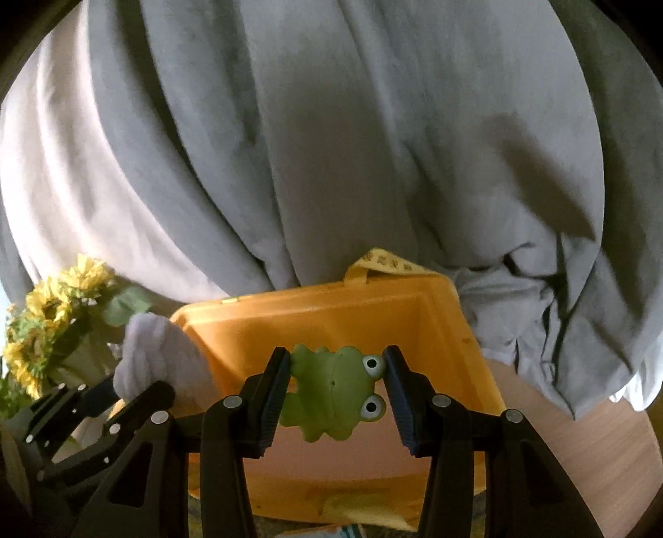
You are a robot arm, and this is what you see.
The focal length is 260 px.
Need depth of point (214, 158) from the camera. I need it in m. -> About 0.209 meters.
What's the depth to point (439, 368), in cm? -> About 18.0 centimeters.
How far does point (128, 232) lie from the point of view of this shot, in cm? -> About 29.4 centimeters.
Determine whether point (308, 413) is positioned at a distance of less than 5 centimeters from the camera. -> No.
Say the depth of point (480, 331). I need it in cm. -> About 27.9 centimeters.
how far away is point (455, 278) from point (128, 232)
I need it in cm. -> About 48.5 centimeters.
